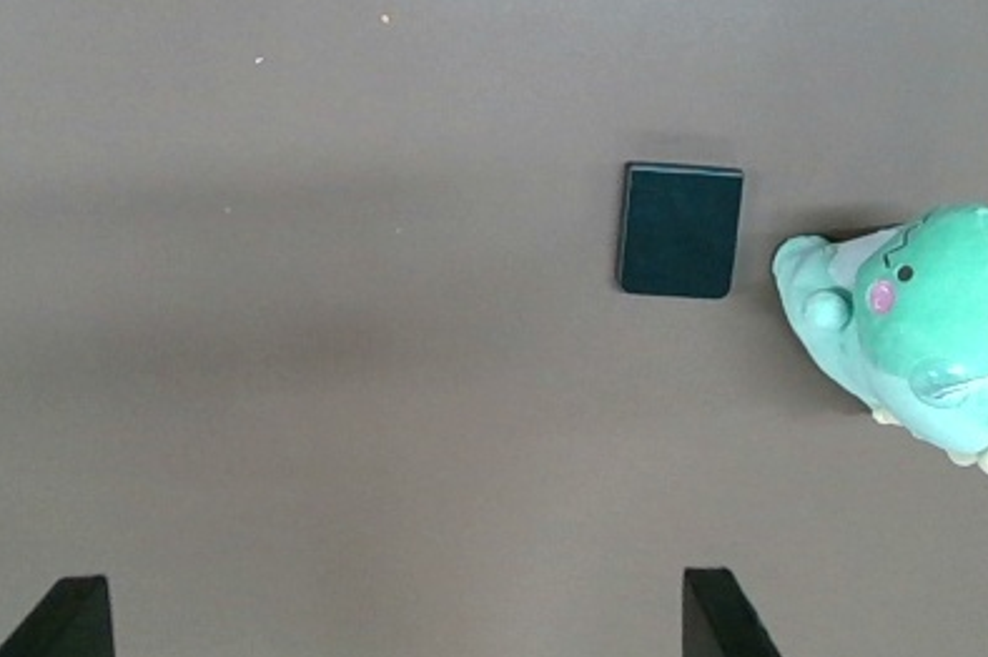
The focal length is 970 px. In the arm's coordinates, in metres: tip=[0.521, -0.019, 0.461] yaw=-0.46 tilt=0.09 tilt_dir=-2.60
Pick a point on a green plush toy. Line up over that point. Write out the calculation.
Green plush toy: at (944, 319)
Going straight down, the gripper lands at: (473, 192)
Error right in the picture ≈ 0.227 m
Error up in the picture ≈ -0.037 m
Picture right, in the arm's axes = (cos(yaw), sin(yaw)) = (cos(-0.46), sin(-0.46)) = (0.896, -0.444)
Picture up, in the arm's axes = (-sin(yaw), cos(yaw)) = (0.444, 0.896)
Move = error right × picture right + error up × picture up = 0.227 × (0.896, -0.444) + (-0.037) × (0.444, 0.896) = (0.187, -0.134) m
Target = tip + move = (0.521, -0.019) + (0.187, -0.134) = (0.708, -0.153) m
Distance to move = √(0.187² + (-0.134)²) = 0.230 m
Lined up already (within 0.02 m)? 0.230 ≥ 0.02, so no
